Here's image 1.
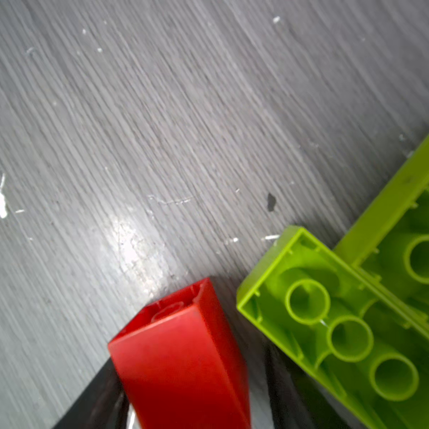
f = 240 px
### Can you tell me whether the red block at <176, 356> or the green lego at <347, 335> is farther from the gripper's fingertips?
green lego

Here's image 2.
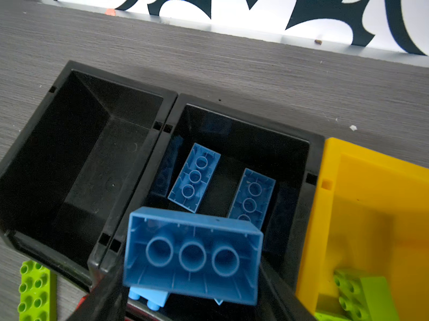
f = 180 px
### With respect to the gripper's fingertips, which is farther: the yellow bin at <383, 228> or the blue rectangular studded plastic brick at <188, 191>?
yellow bin

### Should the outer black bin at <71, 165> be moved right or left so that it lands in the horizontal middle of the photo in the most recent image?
right

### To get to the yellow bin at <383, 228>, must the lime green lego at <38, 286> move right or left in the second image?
right

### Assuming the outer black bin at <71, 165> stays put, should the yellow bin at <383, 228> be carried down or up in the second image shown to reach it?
up

